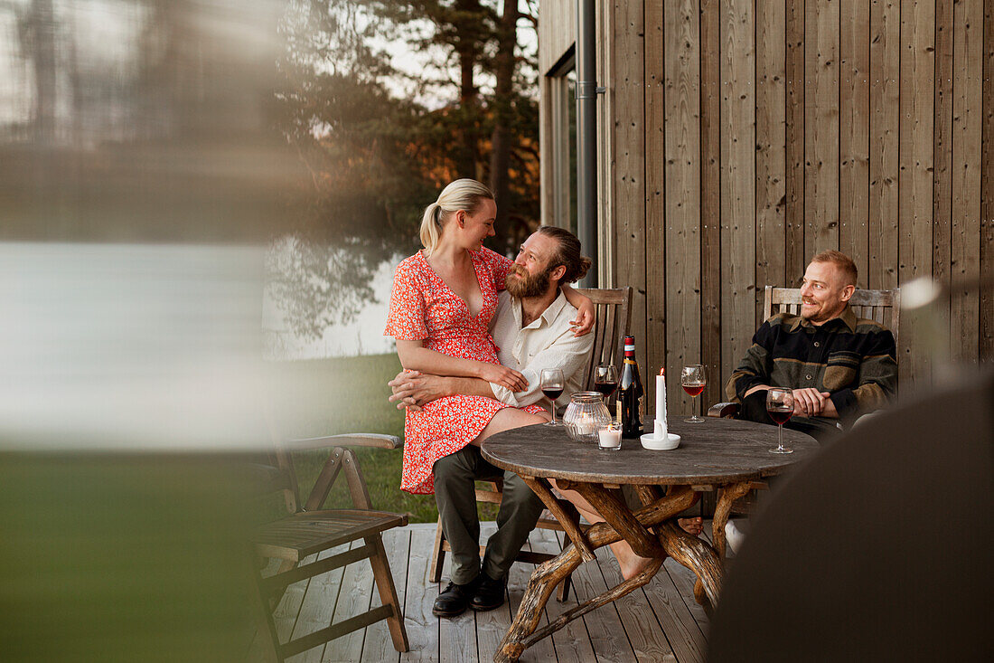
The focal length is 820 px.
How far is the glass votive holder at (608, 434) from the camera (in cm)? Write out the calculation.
Edges: (612, 422), (612, 450)
True span ≈ 7.3 cm
Span in the image = 450 - 422 = 28 px
Depth = focal length · true span / span in the image = 820 · 7.3 / 28 = 213.8 cm
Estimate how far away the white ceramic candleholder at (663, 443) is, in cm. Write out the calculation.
Edges: (640, 440), (680, 439)
True span ≈ 10.5 cm
Span in the image = √((680 - 640)² + (440 - 439)²) = 40 px
Depth = focal length · true span / span in the image = 820 · 10.5 / 40 = 215.2 cm
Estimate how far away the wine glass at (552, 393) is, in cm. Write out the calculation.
Edges: (552, 368), (552, 426)
True span ≈ 16.9 cm
Span in the image = 426 - 368 = 58 px
Depth = focal length · true span / span in the image = 820 · 16.9 / 58 = 238.9 cm
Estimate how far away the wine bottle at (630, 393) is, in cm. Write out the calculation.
Edges: (631, 335), (631, 438)
True span ≈ 28.7 cm
Span in the image = 438 - 335 = 103 px
Depth = focal length · true span / span in the image = 820 · 28.7 / 103 = 228.5 cm
